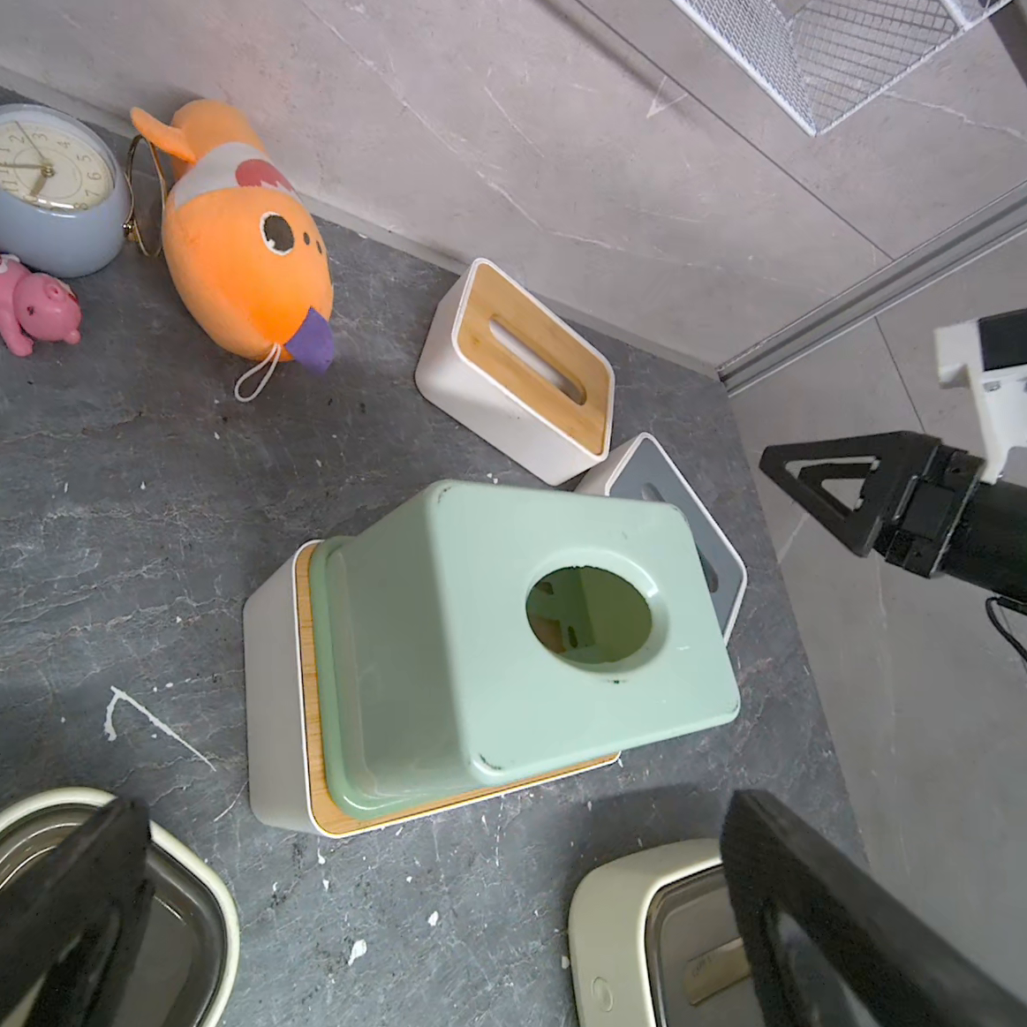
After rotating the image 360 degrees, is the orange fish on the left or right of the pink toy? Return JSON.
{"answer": "right"}
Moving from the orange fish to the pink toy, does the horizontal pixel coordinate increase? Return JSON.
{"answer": "no"}
